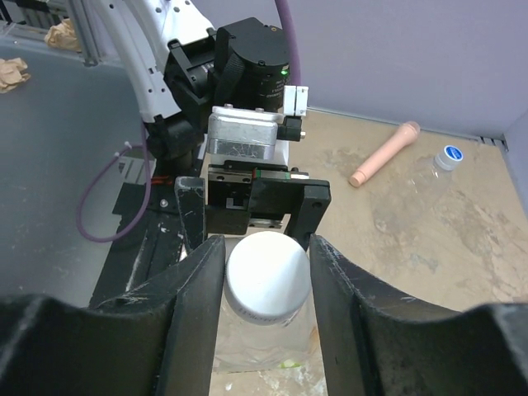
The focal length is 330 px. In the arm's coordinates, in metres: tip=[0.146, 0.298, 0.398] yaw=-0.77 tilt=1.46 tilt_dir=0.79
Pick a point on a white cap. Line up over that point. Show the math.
White cap: at (268, 285)
Going straight down, the gripper lands at: (267, 242)
Offset right in the picture ~ 0.001 m
Offset up in the picture ~ -0.020 m
Picture right, in the arm's axes = (cos(yaw), sin(yaw)) = (cos(-0.77), sin(-0.77)) = (0.718, -0.696)
Picture up, in the arm's axes = (-sin(yaw), cos(yaw)) = (0.696, 0.718)
Move = offset right * picture right + offset up * picture up = 0.001 * (0.718, -0.696) + (-0.020) * (0.696, 0.718) = (-0.013, -0.015) m
Target = tip + move = (0.146, 0.298) + (-0.013, -0.015) = (0.133, 0.283) m
Length of the move = sqrt((-0.013)**2 + (-0.015)**2) = 0.01985 m
Already lined up (within 0.02 m)? 0.01985 < 0.02, so yes
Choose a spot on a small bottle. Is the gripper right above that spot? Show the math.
Small bottle: at (427, 177)
Going straight down, the gripper lands at: (267, 242)
Offset right in the picture ~ 0.282 m
Offset up in the picture ~ 0.243 m
Picture right, in the arm's axes = (cos(yaw), sin(yaw)) = (cos(-0.77), sin(-0.77)) = (0.718, -0.696)
Picture up, in the arm's axes = (-sin(yaw), cos(yaw)) = (0.696, 0.718)
Move = offset right * picture right + offset up * picture up = 0.282 * (0.718, -0.696) + 0.243 * (0.696, 0.718) = (0.372, -0.022) m
Target = tip + move = (0.146, 0.298) + (0.372, -0.022) = (0.518, 0.276) m
Length of the move = sqrt(0.372**2 + (-0.022)**2) = 0.373 m
Lined up (within 0.02 m)? 0.373 >= 0.02, so no
